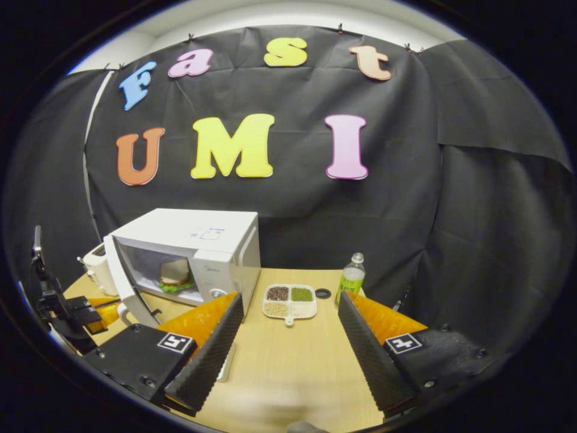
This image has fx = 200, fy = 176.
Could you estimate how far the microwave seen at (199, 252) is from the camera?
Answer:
Maybe 37.0 cm.
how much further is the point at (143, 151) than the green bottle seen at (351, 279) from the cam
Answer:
Approximately 22.9 cm.
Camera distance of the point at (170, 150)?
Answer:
Somewhere near 68.2 cm.
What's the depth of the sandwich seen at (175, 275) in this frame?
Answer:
Depth: 49.4 cm.
